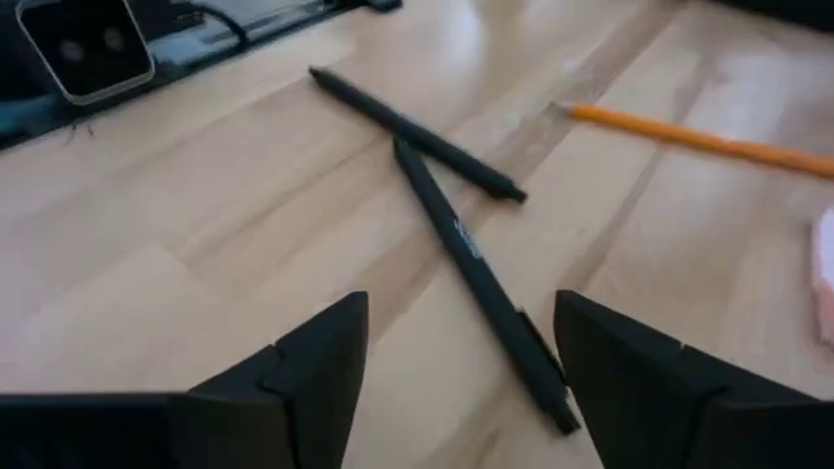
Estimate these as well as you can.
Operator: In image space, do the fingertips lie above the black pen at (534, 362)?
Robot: yes
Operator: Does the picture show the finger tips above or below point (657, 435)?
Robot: above
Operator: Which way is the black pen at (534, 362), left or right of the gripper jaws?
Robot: right
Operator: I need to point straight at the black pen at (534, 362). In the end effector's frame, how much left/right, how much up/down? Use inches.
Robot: right: 1.1 and down: 1.2
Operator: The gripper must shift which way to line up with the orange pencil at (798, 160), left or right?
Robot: right
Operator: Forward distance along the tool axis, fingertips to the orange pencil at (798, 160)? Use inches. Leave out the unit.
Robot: 4.9
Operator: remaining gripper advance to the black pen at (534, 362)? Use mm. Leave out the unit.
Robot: 17
